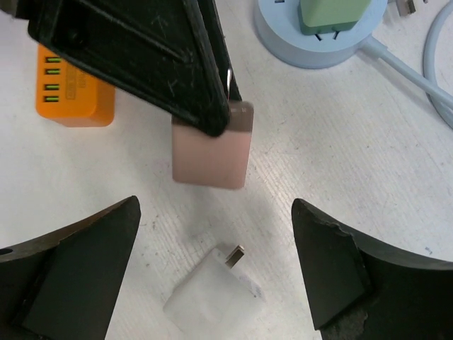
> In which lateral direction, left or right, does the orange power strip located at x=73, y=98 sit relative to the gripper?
My answer: left.
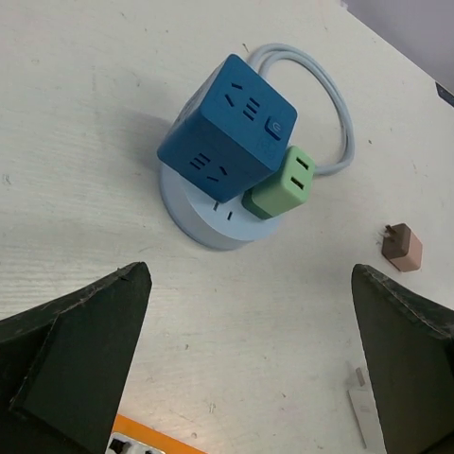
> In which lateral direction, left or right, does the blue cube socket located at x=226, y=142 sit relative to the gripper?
My answer: left.
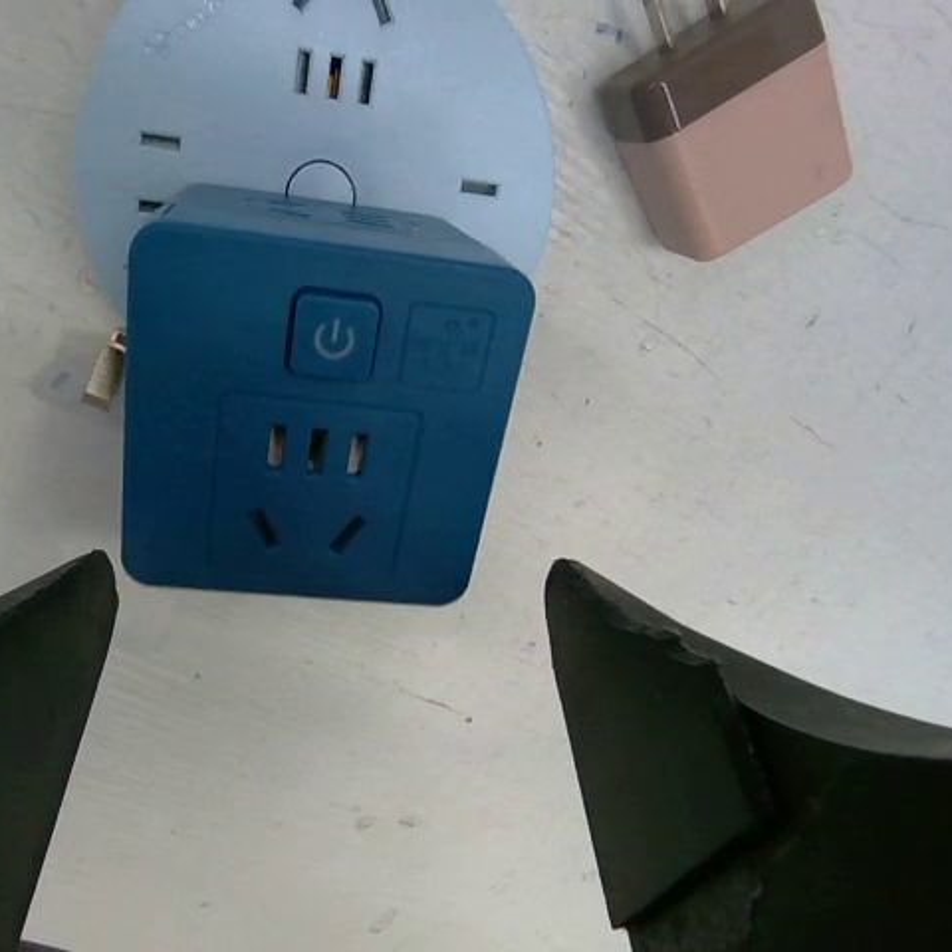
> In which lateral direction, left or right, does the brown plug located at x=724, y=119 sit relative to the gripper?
My answer: right.
